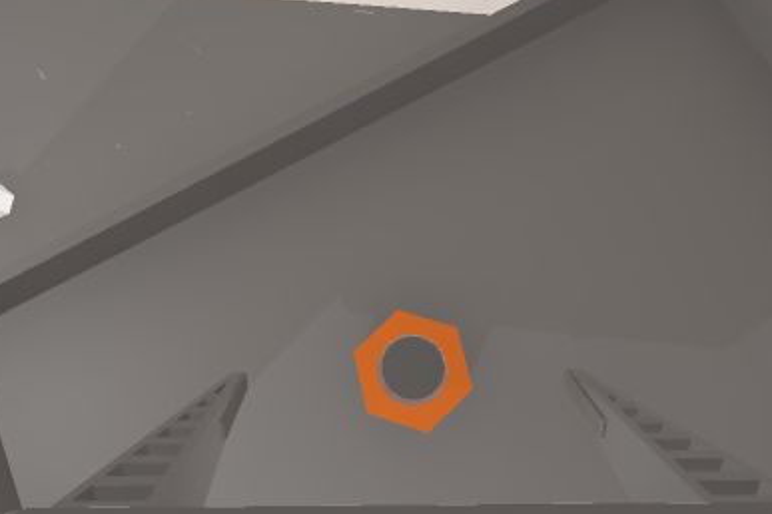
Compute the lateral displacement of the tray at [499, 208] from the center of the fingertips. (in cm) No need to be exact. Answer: Maybe 3 centimetres to the right.
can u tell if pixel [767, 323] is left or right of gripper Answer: The answer is right.
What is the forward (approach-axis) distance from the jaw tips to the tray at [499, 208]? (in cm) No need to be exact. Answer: Around 4 centimetres to go.
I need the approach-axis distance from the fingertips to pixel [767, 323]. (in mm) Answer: Around 14 millimetres to go.
